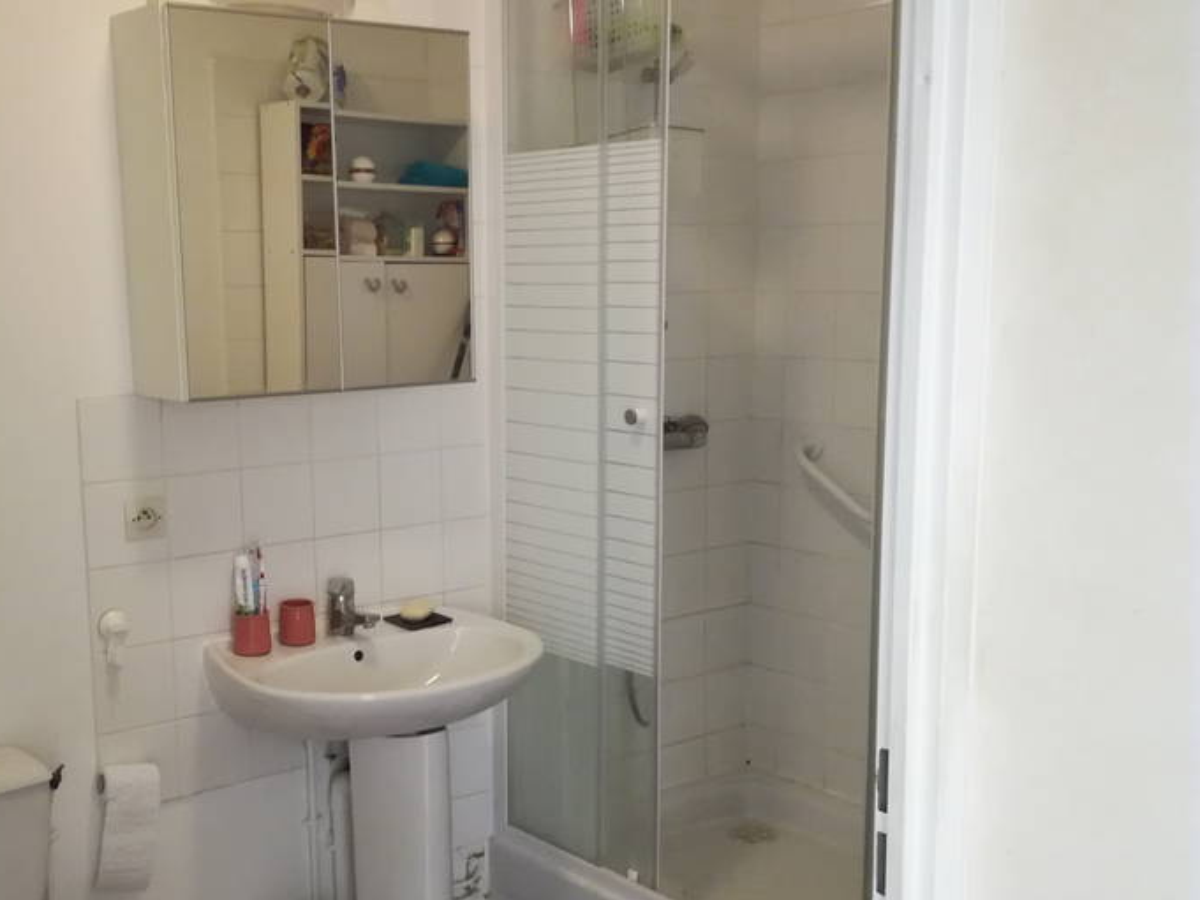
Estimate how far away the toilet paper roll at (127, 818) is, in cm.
257.7
